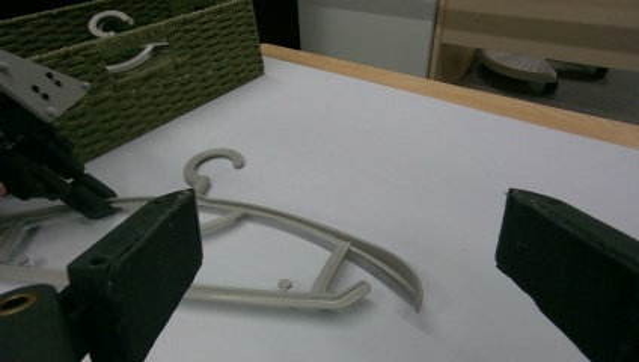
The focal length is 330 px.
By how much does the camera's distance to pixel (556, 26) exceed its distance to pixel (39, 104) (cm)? Roughly 86.7 cm.
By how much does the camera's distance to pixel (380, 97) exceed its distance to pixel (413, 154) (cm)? Roughly 10.5 cm.
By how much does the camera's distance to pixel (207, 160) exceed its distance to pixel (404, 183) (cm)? Roughly 5.6 cm.
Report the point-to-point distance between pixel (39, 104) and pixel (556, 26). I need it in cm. Roughly 142.5 cm.
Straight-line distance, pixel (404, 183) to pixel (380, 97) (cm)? Roughly 18.3 cm.
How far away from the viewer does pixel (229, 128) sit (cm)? Roughly 42.5 cm.
